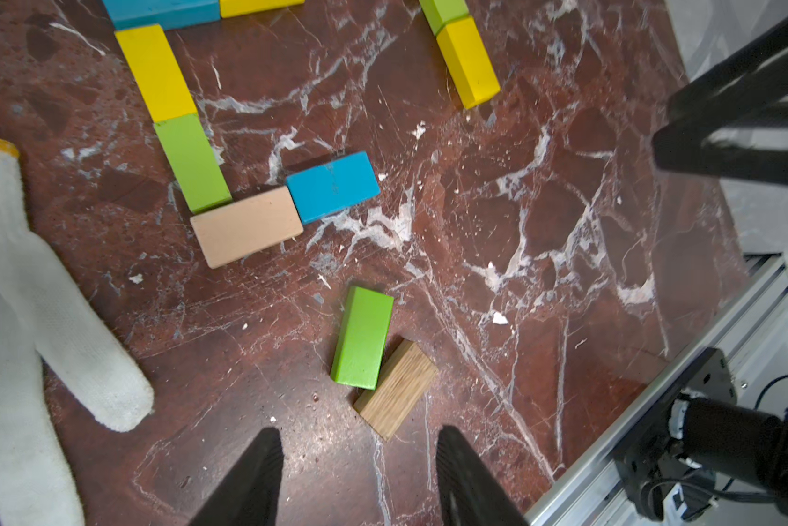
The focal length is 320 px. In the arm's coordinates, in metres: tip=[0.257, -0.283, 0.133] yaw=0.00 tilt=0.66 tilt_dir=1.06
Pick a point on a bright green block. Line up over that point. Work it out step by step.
Bright green block: pixel (441, 4)
Going straight down, the gripper lands at: (294, 364)
Offset right in the image ~ 0.108 m
Offset up in the image ~ 0.257 m
Image right, in the arm's axes = (cos(yaw), sin(yaw)) = (cos(0.00), sin(0.00)) = (1.000, 0.000)
Image up, in the arm's axes = (-sin(yaw), cos(yaw)) = (0.000, 1.000)
Move = offset right * image right + offset up * image up = 0.108 * (1.000, 0.000) + 0.257 * (0.000, 1.000) = (0.108, 0.257) m
Goal = tip + move = (0.257, -0.283) + (0.108, 0.257) = (0.365, -0.026) m
Length of the move = sqrt(0.108**2 + 0.257**2) = 0.279 m
Lined up before moving (within 0.02 m)? 0.279 >= 0.02, so no
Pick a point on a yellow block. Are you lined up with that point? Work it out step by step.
Yellow block: pixel (153, 67)
Going straight down, the gripper lands at: (294, 364)
Offset right in the image ~ -0.085 m
Offset up in the image ~ 0.163 m
Image right, in the arm's axes = (cos(yaw), sin(yaw)) = (cos(0.00), sin(0.00)) = (1.000, 0.000)
Image up, in the arm's axes = (-sin(yaw), cos(yaw)) = (0.000, 1.000)
Move = offset right * image right + offset up * image up = -0.085 * (1.000, 0.000) + 0.163 * (0.000, 1.000) = (-0.085, 0.163) m
Goal = tip + move = (0.257, -0.283) + (-0.085, 0.163) = (0.172, -0.120) m
Length of the move = sqrt((-0.085)**2 + 0.163**2) = 0.184 m
Lined up (within 0.02 m)? 0.184 >= 0.02, so no
